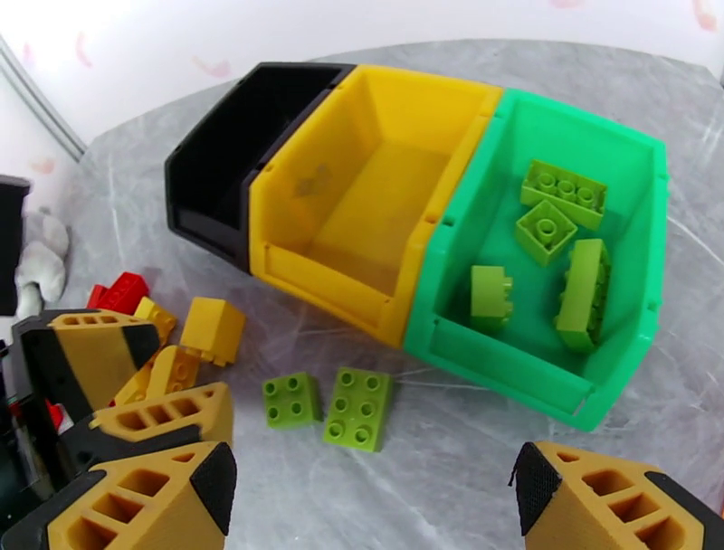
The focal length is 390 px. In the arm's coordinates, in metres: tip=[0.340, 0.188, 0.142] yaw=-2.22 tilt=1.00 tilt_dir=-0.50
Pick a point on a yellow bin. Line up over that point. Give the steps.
Yellow bin: at (350, 199)
Spot straight below the gripper: (427, 467)
Error right in the picture ≈ -0.048 m
Error up in the picture ≈ 0.202 m
Picture right, in the arm's axes = (cos(yaw), sin(yaw)) = (cos(-2.22), sin(-2.22)) = (-0.605, -0.797)
Picture up, in the arm's axes = (-sin(yaw), cos(yaw)) = (0.797, -0.605)
Move = error right · picture right + error up · picture up = -0.048 · (-0.605, -0.797) + 0.202 · (0.797, -0.605) = (0.190, -0.084) m
Target = tip + move = (0.340, 0.188) + (0.190, -0.084) = (0.530, 0.104) m
Distance to move = √(0.190² + (-0.084)²) = 0.208 m
Lined up before moving (within 0.02 m)? 0.208 ≥ 0.02, so no
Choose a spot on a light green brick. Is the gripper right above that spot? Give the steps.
Light green brick: at (491, 310)
Spot straight below the gripper: (427, 467)
Error right in the picture ≈ 0.044 m
Error up in the picture ≈ 0.082 m
Picture right, in the arm's axes = (cos(yaw), sin(yaw)) = (cos(-2.22), sin(-2.22)) = (-0.605, -0.797)
Picture up, in the arm's axes = (-sin(yaw), cos(yaw)) = (0.797, -0.605)
Move = error right · picture right + error up · picture up = 0.044 · (-0.605, -0.797) + 0.082 · (0.797, -0.605) = (0.039, -0.085) m
Target = tip + move = (0.340, 0.188) + (0.039, -0.085) = (0.379, 0.103) m
Distance to move = √(0.039² + (-0.085)²) = 0.094 m
Lined up (within 0.02 m)? 0.094 ≥ 0.02, so no
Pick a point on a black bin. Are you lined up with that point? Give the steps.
Black bin: at (212, 168)
Spot straight below the gripper: (427, 467)
Error right in the picture ≈ -0.174 m
Error up in the picture ≈ 0.244 m
Picture right, in the arm's axes = (cos(yaw), sin(yaw)) = (cos(-2.22), sin(-2.22)) = (-0.605, -0.797)
Picture up, in the arm's axes = (-sin(yaw), cos(yaw)) = (0.797, -0.605)
Move = error right · picture right + error up · picture up = -0.174 · (-0.605, -0.797) + 0.244 · (0.797, -0.605) = (0.300, -0.009) m
Target = tip + move = (0.340, 0.188) + (0.300, -0.009) = (0.640, 0.179) m
Distance to move = √(0.300² + (-0.009)²) = 0.300 m
Lined up (within 0.02 m)? 0.300 ≥ 0.02, so no
